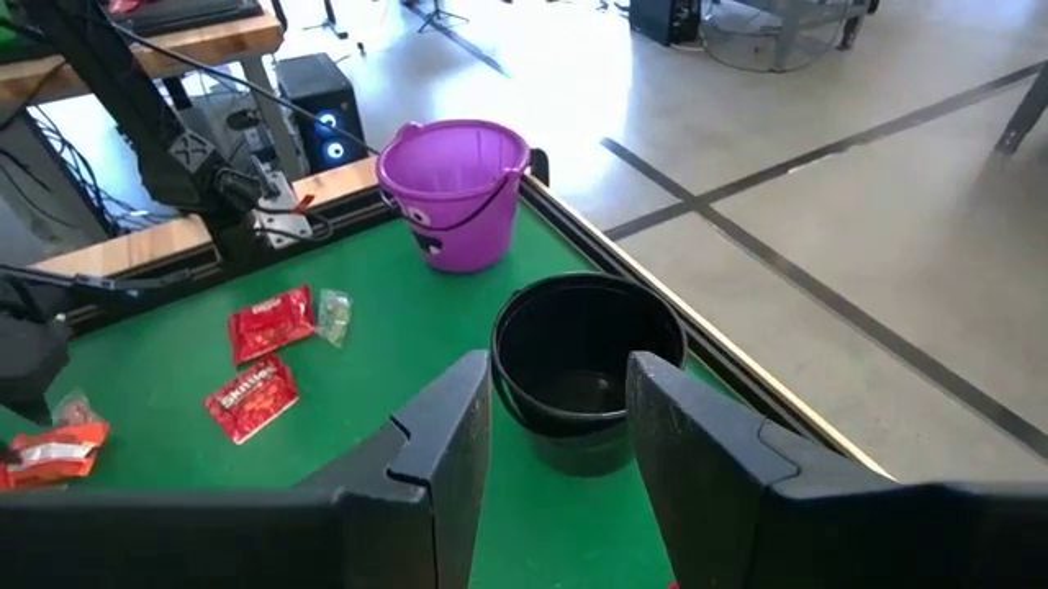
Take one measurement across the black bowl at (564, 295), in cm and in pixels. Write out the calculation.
Real size: about 15.1 cm
Opposite edges: (517, 422), (636, 284)
Size in the image = sqrt((636 - 517)^2 + (422 - 284)^2) = 182 px
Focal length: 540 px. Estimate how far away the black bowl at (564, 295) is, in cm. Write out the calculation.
Depth = focal length * real size / size in the image = 540 * 15.1 / 182 = 44.8 cm
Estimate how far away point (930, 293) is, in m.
1.715
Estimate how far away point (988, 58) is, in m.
3.010
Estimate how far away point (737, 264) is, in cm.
185.9
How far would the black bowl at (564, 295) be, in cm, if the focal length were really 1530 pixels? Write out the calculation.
Depth = focal length * real size / size in the image = 1530 * 15.1 / 182 = 126.9 cm
